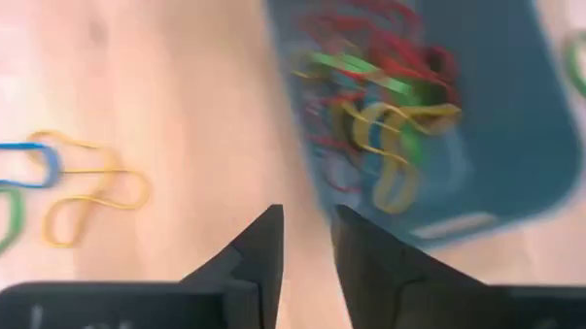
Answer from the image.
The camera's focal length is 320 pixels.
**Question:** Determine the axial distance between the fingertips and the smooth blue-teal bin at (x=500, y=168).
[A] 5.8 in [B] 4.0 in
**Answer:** B

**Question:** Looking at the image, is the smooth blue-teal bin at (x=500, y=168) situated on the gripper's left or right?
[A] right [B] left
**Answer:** A

